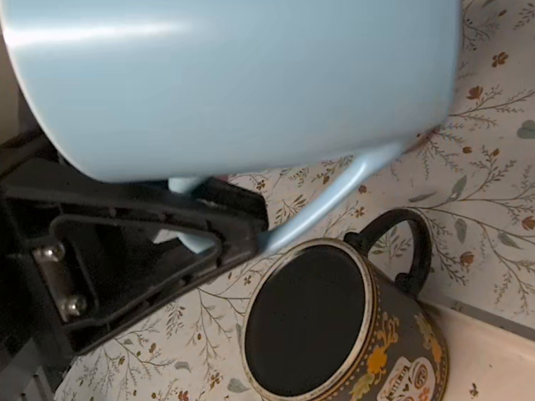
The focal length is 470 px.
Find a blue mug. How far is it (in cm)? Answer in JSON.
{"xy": [222, 11], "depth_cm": 9.9}
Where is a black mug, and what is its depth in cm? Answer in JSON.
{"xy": [333, 339], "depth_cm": 27.4}
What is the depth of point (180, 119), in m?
0.110
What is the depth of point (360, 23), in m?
0.101
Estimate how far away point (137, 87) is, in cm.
10.5
